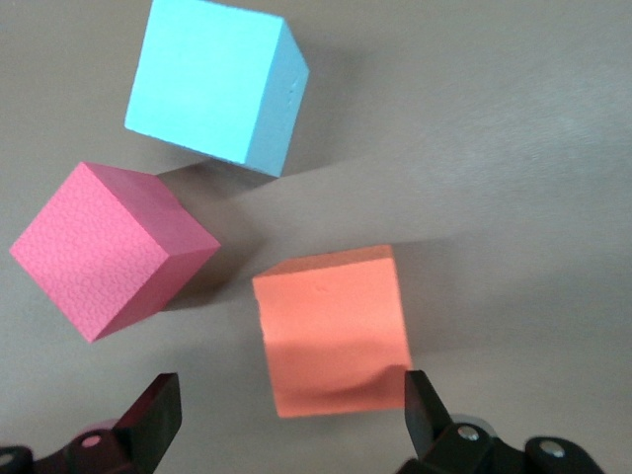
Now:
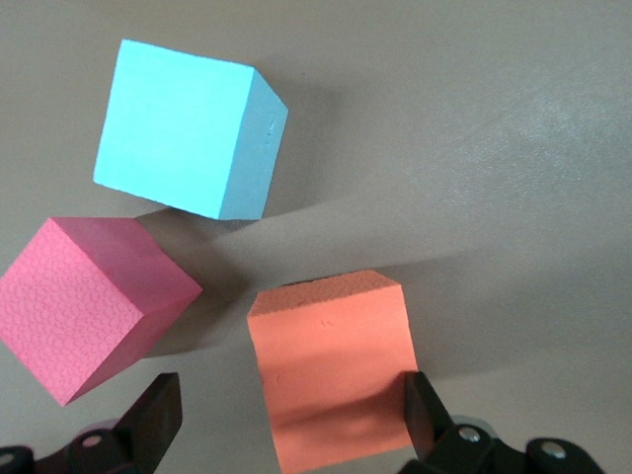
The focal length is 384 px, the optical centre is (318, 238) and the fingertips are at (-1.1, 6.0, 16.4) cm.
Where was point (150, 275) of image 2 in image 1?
[173, 224]
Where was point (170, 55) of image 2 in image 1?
[202, 5]
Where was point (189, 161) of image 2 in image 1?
[217, 108]
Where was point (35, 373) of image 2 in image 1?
[64, 311]
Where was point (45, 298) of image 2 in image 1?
[76, 239]
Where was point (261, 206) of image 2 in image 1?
[280, 164]
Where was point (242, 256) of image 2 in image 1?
[260, 213]
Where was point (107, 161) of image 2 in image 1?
[139, 105]
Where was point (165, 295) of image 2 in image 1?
[188, 243]
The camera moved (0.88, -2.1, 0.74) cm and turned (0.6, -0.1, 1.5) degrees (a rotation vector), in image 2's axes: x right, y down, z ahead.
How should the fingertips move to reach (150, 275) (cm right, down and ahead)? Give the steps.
In image 1: (173, 224)
Lens distortion: small
Without the rotation = (173, 224) rotated by (-0.6, 0.1, -1.5) degrees = (174, 232)
Disparity in y = 232 - 275 = -43 px
Pixels from centre = 232 - 238 = -6 px
Depth = (focal length × move down - pixels from centre × move ahead) / disparity = (384 × (-2.1) - (-6) × 0.74) / (-43) = (-806.4 - (-4.44)) / (-43) = -801.96 / (-43) = 18.7 cm
Right of the camera = (x - centre x) × depth / focal length = (150 - 318) × 18.7 / 384 = -8.2 cm
Down from the camera = (y - centre y) × depth / focal length = (275 - 238) × 18.7 / 384 = 1.8 cm
From the fingertips = (right, down, depth) - fingertips = (-8.2, 1.8, 18.7) - (-1.1, 6.0, 16.4) = (-7.1, -4.2, 2.3) cm
If I closed now, would that point be between the fingertips? no
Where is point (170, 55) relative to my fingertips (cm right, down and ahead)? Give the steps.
In image 1: (202, 5)
Lens distortion: small
Without the rotation = (202, 5) rotated by (-0.6, 0.1, -1.5) degrees = (197, 14)
Disparity in y = 14 - 55 = -41 px
Pixels from centre = 14 - 238 = -224 px
Depth = (focal length × move down - pixels from centre × move ahead) / disparity = (384 × (-2.1) - (-224) × 0.74) / (-41) = (-806.4 - (-165.76)) / (-41) = -640.64 / (-41) = 15.6 cm
Right of the camera = (x - centre x) × depth / focal length = (170 - 318) × 15.6 / 384 = -6.0 cm
Down from the camera = (y - centre y) × depth / focal length = (55 - 238) × 15.6 / 384 = -7.4 cm
From the fingertips = (right, down, depth) - fingertips = (-6.0, -7.4, 15.6) - (-1.1, 6.0, 16.4) = (-4.9, -13.4, -0.8) cm
If I closed now, would that point be between the fingertips? no
